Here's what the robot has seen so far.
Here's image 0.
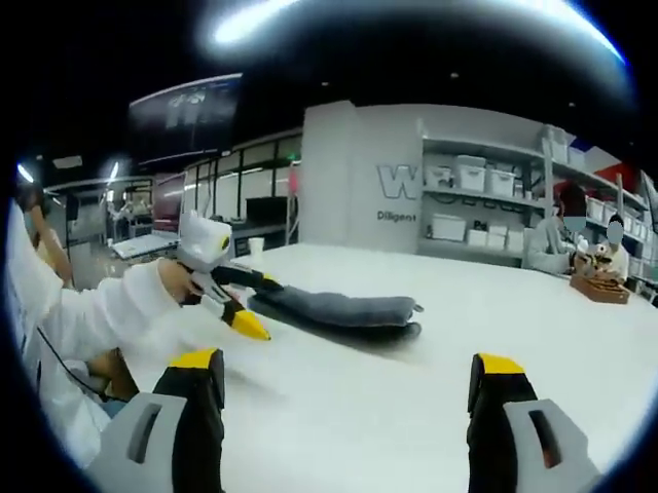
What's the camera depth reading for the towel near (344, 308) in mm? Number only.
377
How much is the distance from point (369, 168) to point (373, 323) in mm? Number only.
2758
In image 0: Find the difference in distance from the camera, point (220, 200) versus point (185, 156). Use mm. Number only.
3834
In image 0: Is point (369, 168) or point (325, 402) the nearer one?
point (325, 402)
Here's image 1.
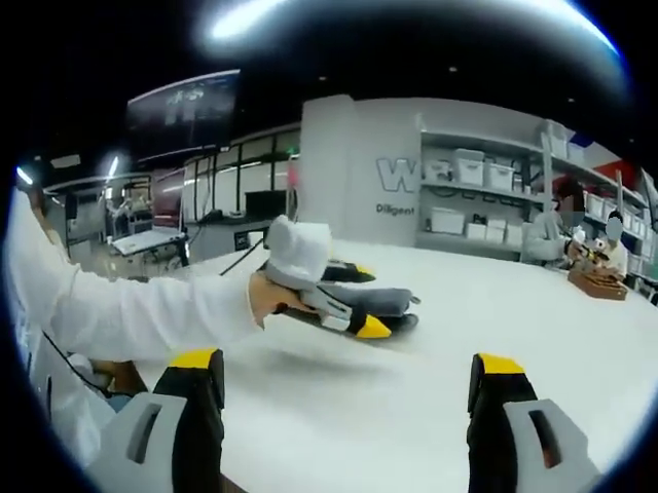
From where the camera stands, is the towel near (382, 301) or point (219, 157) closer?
towel near (382, 301)
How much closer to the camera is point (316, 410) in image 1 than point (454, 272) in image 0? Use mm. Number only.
627
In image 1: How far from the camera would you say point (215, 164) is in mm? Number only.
4258
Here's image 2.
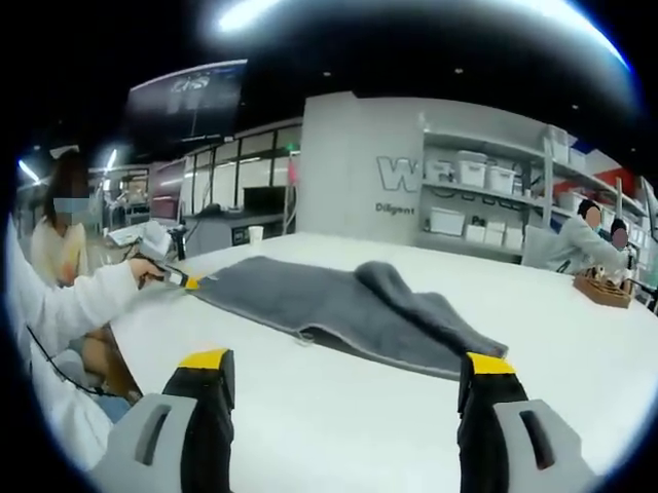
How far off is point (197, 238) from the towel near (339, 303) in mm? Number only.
2668
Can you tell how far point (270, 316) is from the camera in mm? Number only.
374
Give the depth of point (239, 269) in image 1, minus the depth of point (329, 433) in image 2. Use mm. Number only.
540
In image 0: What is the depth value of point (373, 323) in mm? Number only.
335
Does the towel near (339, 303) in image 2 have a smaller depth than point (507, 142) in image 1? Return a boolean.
true
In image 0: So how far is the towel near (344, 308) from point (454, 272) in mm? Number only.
663
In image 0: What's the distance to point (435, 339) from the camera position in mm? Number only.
366
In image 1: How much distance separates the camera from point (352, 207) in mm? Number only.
2943
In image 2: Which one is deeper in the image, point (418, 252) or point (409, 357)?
point (418, 252)
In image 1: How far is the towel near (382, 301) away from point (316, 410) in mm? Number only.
203
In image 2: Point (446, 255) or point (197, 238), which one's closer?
point (446, 255)
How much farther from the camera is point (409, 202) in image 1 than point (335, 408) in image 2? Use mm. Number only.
2467
